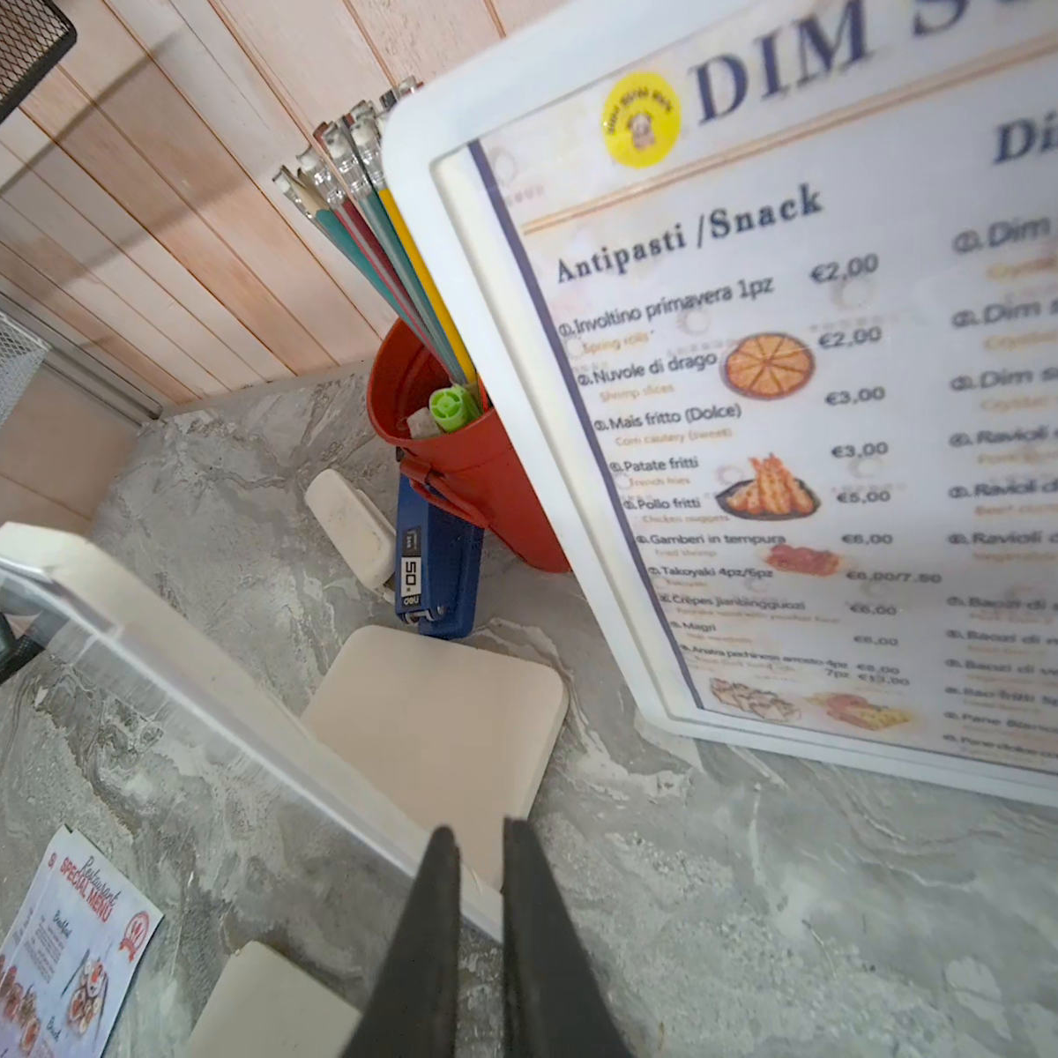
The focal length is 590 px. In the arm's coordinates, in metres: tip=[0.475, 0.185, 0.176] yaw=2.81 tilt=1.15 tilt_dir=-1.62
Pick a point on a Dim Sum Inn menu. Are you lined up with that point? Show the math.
Dim Sum Inn menu: at (946, 262)
Spot straight below the gripper: (735, 917)
Gap right in the picture ≈ 0.091 m
Gap up in the picture ≈ 0.077 m
Picture right, in the arm's axes = (cos(yaw), sin(yaw)) = (cos(2.81), sin(2.81)) = (-0.946, 0.326)
Picture up, in the arm's axes = (-sin(yaw), cos(yaw)) = (-0.326, -0.946)
Move = gap right · picture right + gap up · picture up = 0.091 · (-0.946, 0.326) + 0.077 · (-0.326, -0.946) = (-0.111, -0.043) m
Target = tip + move = (0.475, 0.185) + (-0.111, -0.043) = (0.364, 0.142) m
Length of the move = √((-0.111)² + (-0.043)²) = 0.119 m
Lined up (within 0.02 m)? 0.119 ≥ 0.02, so no
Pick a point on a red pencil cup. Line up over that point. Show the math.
Red pencil cup: at (464, 472)
Spot straight below the gripper: (735, 917)
Gap right in the picture ≈ -0.051 m
Gap up in the picture ≈ 0.140 m
Picture right, in the arm's axes = (cos(yaw), sin(yaw)) = (cos(2.81), sin(2.81)) = (-0.946, 0.326)
Picture up, in the arm's axes = (-sin(yaw), cos(yaw)) = (-0.326, -0.946)
Move = gap right · picture right + gap up · picture up = -0.051 · (-0.946, 0.326) + 0.140 · (-0.326, -0.946) = (0.003, -0.149) m
Target = tip + move = (0.475, 0.185) + (0.003, -0.149) = (0.478, 0.036) m
Length of the move = √(0.003² + (-0.149)²) = 0.149 m
Already lined up (within 0.02 m)? 0.149 ≥ 0.02, so no
